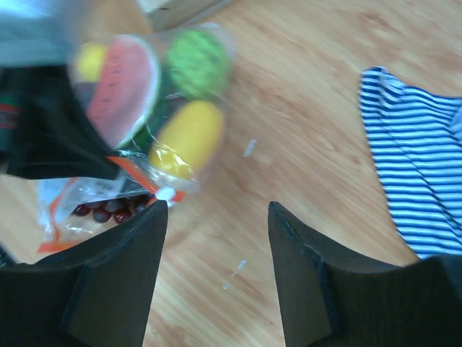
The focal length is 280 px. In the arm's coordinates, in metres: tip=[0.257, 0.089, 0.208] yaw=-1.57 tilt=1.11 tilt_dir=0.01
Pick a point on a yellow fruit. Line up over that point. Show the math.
Yellow fruit: pixel (186, 144)
Where the gripper would land: (225, 227)
Error right in the image ~ -0.036 m
Error up in the image ~ 0.076 m
Image right, in the arm's axes = (cos(yaw), sin(yaw)) = (cos(-1.57), sin(-1.57)) = (0.001, -1.000)
Image up, in the arm's axes = (-sin(yaw), cos(yaw)) = (1.000, 0.001)
Move = error right * image right + error up * image up = -0.036 * (0.001, -1.000) + 0.076 * (1.000, 0.001) = (0.076, 0.036) m
Target = tip + move = (0.257, 0.089) + (0.076, 0.036) = (0.333, 0.125) m
Length of the move = sqrt(0.076**2 + 0.036**2) = 0.084 m
Lined up before moving (within 0.02 m)? 0.084 >= 0.02, so no
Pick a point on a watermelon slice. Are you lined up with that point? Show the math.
Watermelon slice: pixel (124, 99)
Where the gripper would land: (225, 227)
Error right in the image ~ -0.095 m
Error up in the image ~ 0.115 m
Image right, in the arm's axes = (cos(yaw), sin(yaw)) = (cos(-1.57), sin(-1.57)) = (0.001, -1.000)
Image up, in the arm's axes = (-sin(yaw), cos(yaw)) = (1.000, 0.001)
Move = error right * image right + error up * image up = -0.095 * (0.001, -1.000) + 0.115 * (1.000, 0.001) = (0.115, 0.095) m
Target = tip + move = (0.257, 0.089) + (0.115, 0.095) = (0.372, 0.184) m
Length of the move = sqrt(0.115**2 + 0.095**2) = 0.149 m
Lined up (within 0.02 m)? 0.149 >= 0.02, so no
